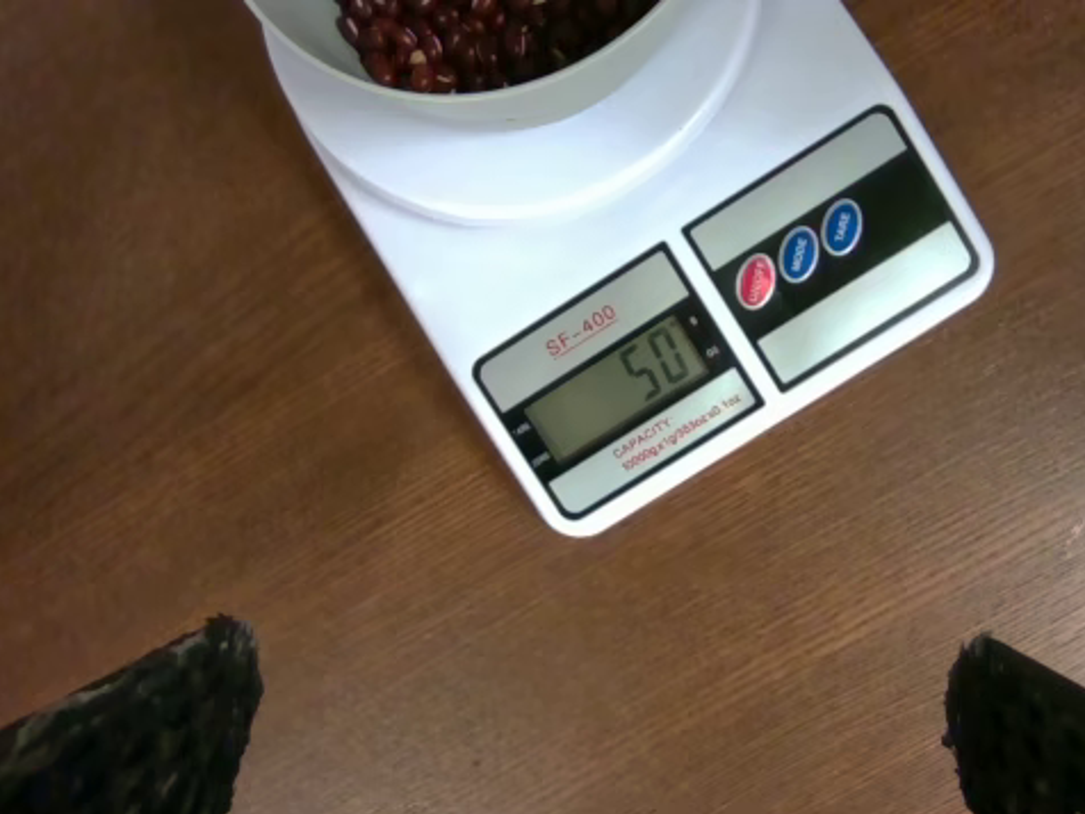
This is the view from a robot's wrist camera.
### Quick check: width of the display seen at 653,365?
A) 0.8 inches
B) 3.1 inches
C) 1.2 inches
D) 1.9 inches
A

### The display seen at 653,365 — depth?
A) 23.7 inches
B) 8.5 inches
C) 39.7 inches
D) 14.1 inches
B

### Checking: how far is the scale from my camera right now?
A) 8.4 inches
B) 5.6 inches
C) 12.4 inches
A

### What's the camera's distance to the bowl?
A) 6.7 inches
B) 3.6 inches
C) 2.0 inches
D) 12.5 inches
A

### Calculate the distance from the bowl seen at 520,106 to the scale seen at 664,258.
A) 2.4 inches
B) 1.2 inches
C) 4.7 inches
A

